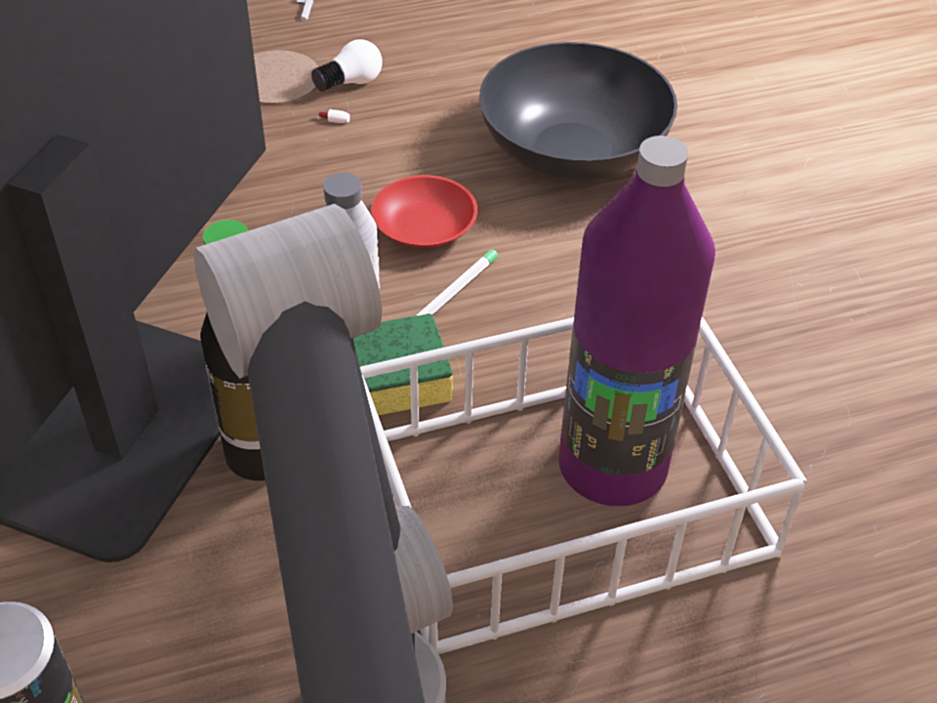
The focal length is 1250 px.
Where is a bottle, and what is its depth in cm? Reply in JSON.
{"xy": [634, 331], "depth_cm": 82.7}
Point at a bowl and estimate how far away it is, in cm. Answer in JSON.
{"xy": [424, 211], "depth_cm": 119.5}
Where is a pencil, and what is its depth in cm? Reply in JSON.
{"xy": [460, 282], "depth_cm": 112.2}
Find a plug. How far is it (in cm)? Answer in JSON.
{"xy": [336, 116], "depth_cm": 128.5}
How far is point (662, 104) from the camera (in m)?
1.250
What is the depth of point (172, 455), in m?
0.984
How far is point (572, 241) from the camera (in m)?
1.175
